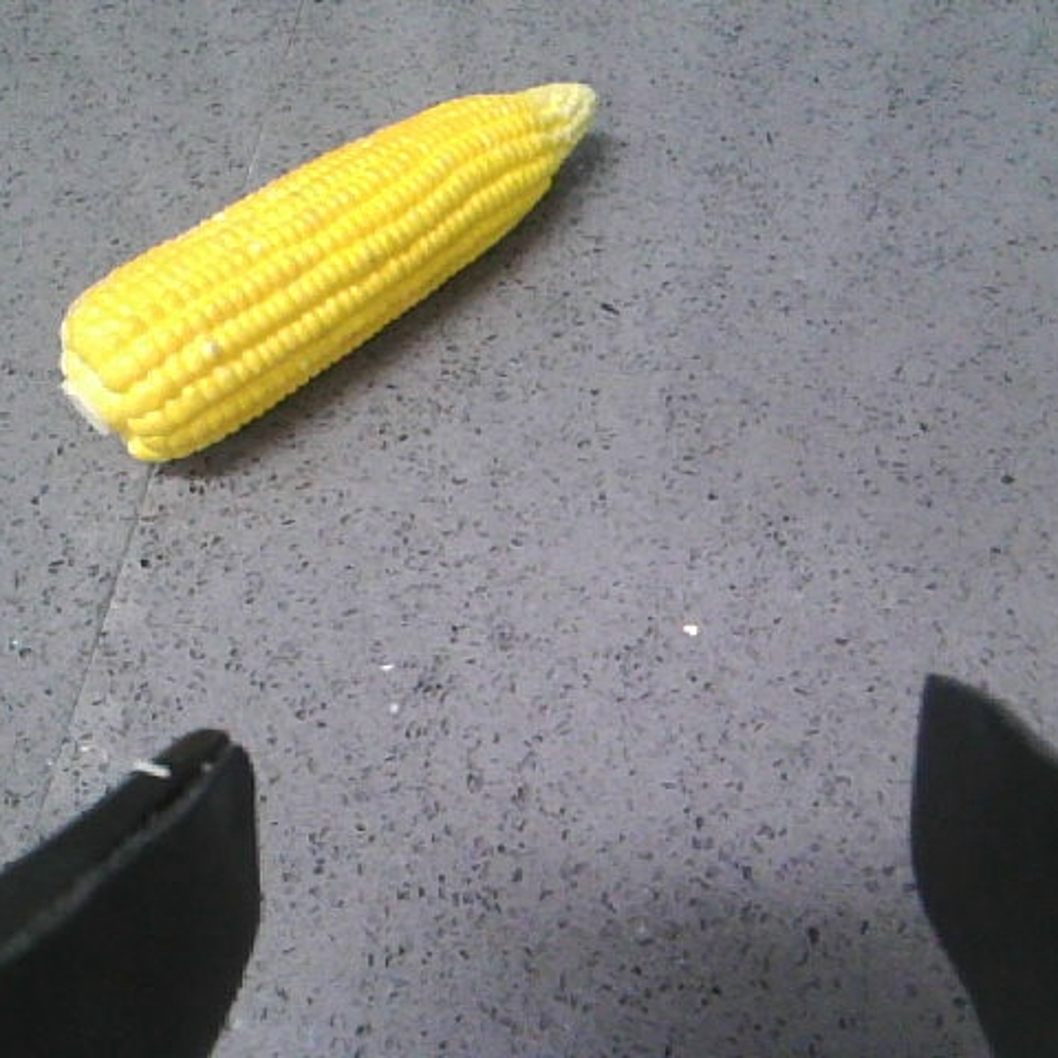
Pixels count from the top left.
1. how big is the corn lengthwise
18 cm
